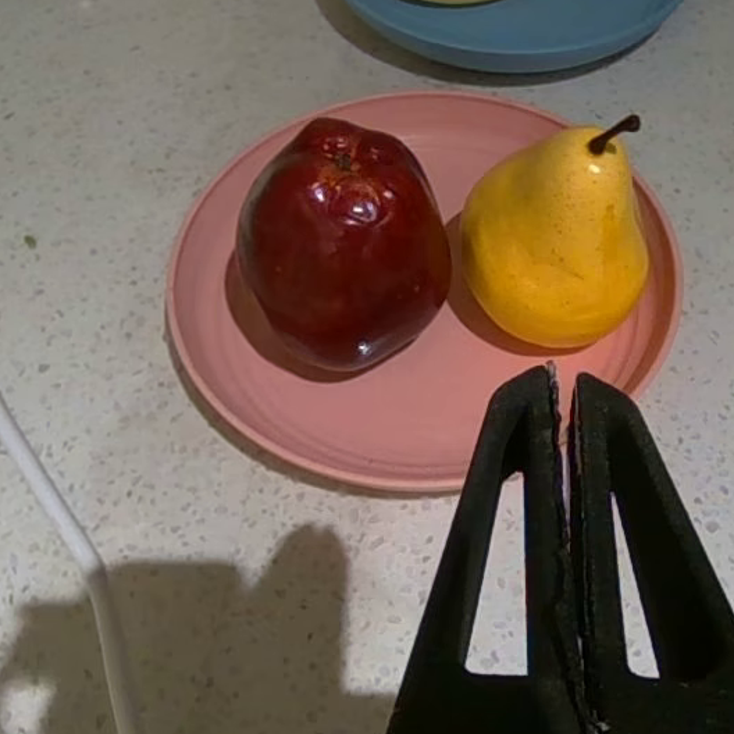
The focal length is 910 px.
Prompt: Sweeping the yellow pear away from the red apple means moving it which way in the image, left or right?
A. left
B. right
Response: B. right

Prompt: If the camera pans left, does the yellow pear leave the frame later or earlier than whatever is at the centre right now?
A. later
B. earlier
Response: B. earlier

